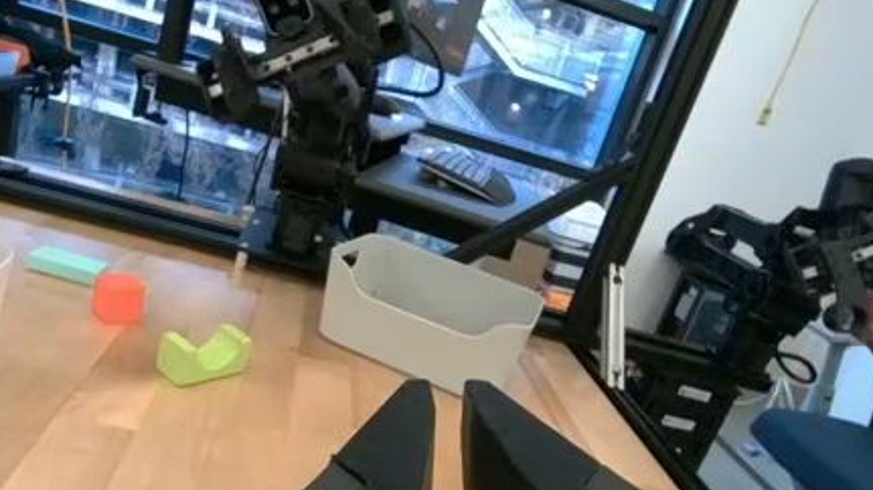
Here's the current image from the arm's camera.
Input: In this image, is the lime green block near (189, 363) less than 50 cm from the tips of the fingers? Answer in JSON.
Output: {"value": true}
